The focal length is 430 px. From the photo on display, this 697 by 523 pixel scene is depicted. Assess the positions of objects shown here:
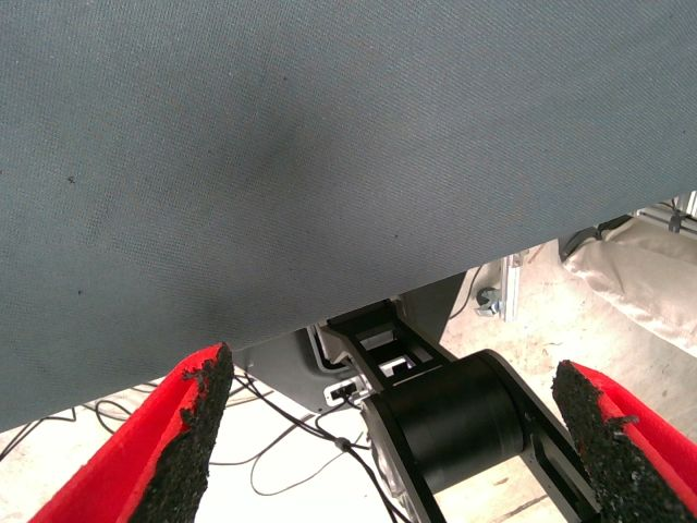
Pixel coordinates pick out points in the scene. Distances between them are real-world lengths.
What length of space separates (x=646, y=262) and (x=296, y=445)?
1130 millimetres

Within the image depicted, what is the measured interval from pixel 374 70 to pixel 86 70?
0.279ft

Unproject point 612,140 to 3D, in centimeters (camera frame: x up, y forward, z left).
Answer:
(5.5, 18.3, -11.2)

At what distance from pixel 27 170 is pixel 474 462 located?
1.480 ft

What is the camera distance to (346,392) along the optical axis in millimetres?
936

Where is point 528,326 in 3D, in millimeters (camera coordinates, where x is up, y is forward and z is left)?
(-212, 1479, -605)

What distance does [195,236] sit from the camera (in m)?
0.14

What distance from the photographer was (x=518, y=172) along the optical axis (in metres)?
0.17

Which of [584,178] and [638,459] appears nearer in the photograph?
[638,459]

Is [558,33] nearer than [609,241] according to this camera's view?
Yes

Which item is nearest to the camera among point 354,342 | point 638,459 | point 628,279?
point 638,459

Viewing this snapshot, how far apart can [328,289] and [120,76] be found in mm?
98

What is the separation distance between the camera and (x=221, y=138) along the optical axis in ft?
0.44

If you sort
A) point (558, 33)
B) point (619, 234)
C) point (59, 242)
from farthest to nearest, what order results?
point (619, 234), point (558, 33), point (59, 242)

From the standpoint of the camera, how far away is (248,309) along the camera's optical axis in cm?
16.2

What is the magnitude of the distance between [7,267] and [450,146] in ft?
0.51

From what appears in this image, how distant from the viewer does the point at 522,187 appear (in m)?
0.18

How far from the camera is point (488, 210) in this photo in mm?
179

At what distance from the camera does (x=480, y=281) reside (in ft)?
4.33

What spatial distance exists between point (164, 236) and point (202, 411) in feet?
0.27

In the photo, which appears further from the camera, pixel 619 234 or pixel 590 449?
pixel 619 234

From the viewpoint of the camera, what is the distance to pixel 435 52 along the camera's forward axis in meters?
0.14

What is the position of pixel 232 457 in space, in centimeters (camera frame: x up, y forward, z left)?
(-57.1, 125.7, 36.8)
